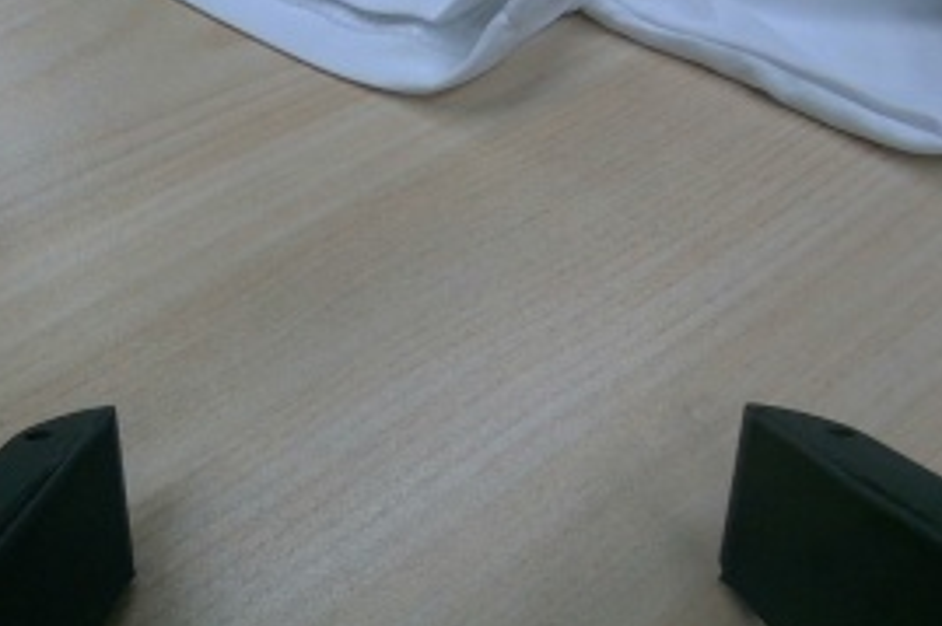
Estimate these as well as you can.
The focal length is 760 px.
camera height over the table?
106 mm
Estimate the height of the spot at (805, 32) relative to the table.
0 mm
